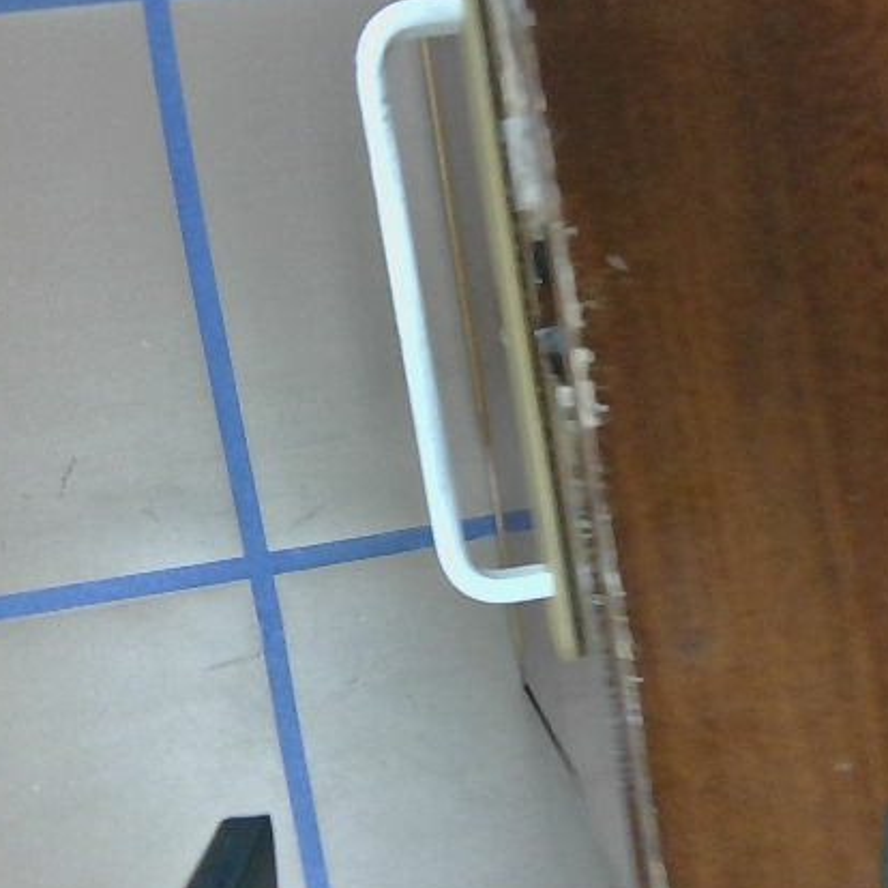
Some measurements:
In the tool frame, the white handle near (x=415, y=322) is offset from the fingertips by 3.7 cm left, 8.7 cm up and 13.8 cm forward.
